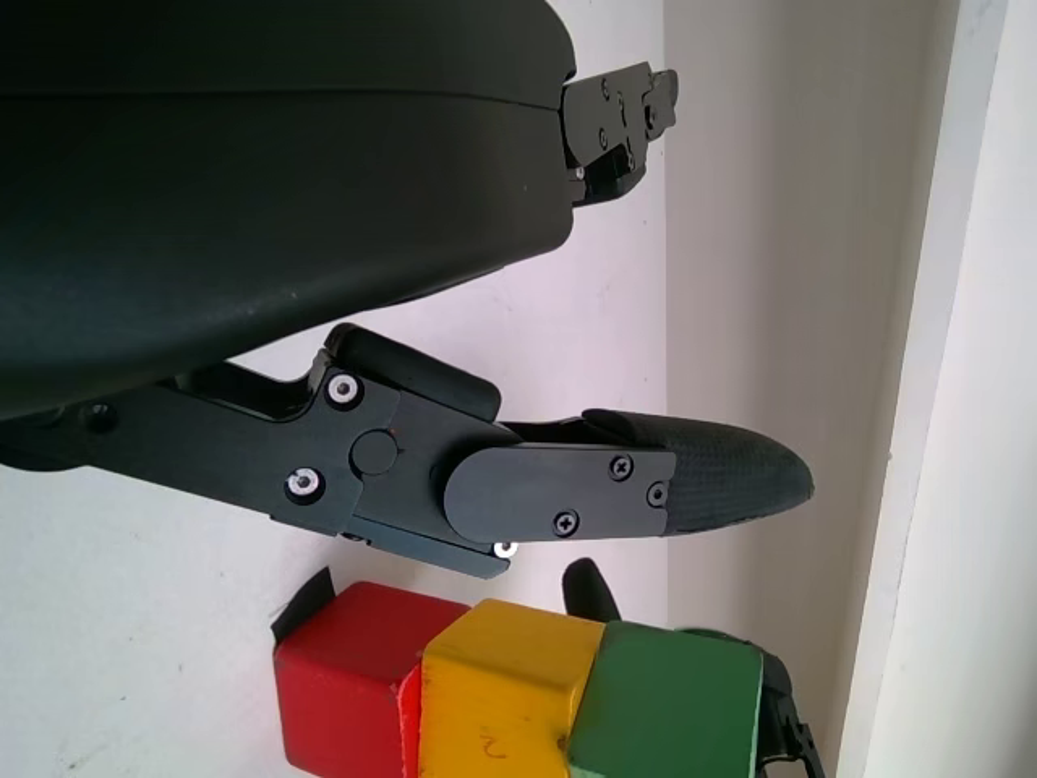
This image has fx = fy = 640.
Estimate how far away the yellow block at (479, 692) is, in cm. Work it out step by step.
Actual size ~ 4.6 cm
Edges: (423, 680), (575, 714)
Size in pixels = sqrt((575 - 423)**2 + (714 - 680)**2) = 156 px
Depth = focal length * actual size / size in pixels = 640 * 4.6 / 156 = 18.9 cm
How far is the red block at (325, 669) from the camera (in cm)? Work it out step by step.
Actual size ~ 4.8 cm
Edges: (274, 654), (420, 699)
Size in pixels = sqrt((420 - 274)**2 + (699 - 654)**2) = 153 px
Depth = focal length * actual size / size in pixels = 640 * 4.8 / 153 = 20.1 cm
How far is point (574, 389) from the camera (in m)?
0.396
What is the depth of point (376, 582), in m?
0.229
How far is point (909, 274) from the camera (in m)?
0.476
